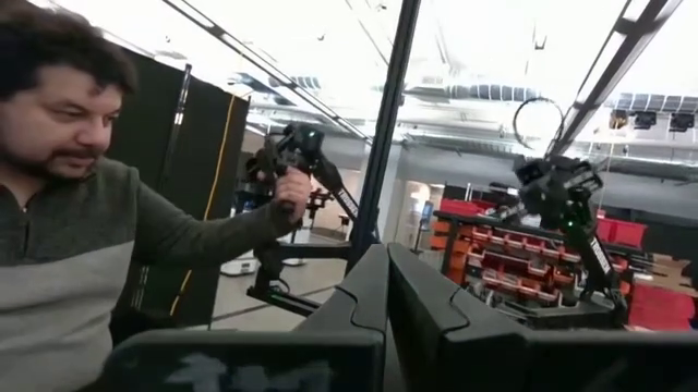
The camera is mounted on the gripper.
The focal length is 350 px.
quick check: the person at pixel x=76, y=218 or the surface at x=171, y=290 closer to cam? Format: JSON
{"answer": "person at pixel x=76, y=218"}
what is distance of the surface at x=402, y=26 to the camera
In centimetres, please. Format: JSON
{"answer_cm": 80.7}
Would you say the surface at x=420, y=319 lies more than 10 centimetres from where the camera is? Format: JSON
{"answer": false}
